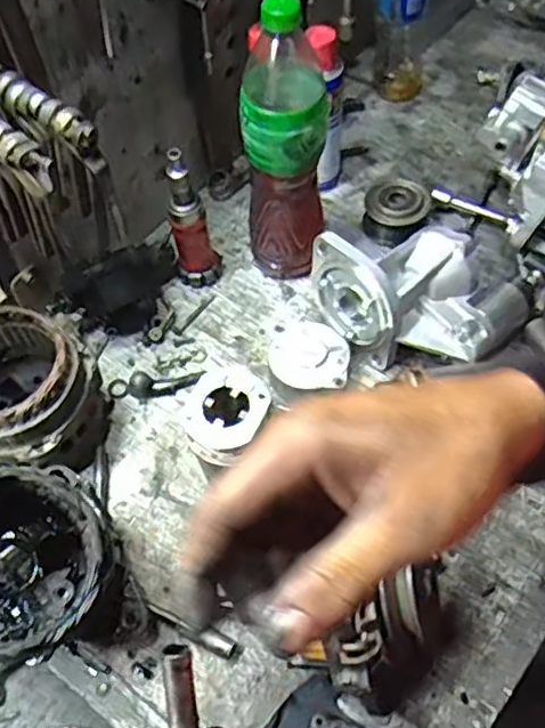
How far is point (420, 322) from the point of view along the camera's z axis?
0.662 meters

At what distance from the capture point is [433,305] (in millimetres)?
661

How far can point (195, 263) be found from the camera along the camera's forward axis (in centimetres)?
74.7

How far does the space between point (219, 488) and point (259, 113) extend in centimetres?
45.4

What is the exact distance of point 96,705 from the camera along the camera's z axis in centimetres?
51.4

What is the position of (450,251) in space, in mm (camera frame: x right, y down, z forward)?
(167, -99, 651)

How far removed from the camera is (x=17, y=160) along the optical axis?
1.655ft

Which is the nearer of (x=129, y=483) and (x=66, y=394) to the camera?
(x=66, y=394)

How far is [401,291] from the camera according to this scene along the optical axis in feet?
2.090

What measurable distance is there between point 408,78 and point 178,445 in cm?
61.3

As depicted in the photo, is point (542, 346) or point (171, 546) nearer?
point (171, 546)

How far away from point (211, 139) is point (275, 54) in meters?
0.246

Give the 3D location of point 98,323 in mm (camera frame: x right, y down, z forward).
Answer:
(-187, -37, 732)

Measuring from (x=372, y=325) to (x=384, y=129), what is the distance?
0.368 metres

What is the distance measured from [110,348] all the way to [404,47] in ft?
1.770

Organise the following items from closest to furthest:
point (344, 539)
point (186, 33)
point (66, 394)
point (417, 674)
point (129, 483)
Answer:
point (344, 539)
point (417, 674)
point (66, 394)
point (129, 483)
point (186, 33)

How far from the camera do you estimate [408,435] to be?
229 mm

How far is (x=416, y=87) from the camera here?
98.2 cm

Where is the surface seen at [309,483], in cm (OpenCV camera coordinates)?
(1.3, 4.4, 23.5)

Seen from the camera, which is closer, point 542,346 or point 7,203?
point 7,203

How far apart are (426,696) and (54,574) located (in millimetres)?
312

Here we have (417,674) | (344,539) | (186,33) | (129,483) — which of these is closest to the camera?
(344,539)

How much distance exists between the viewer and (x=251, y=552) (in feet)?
0.846
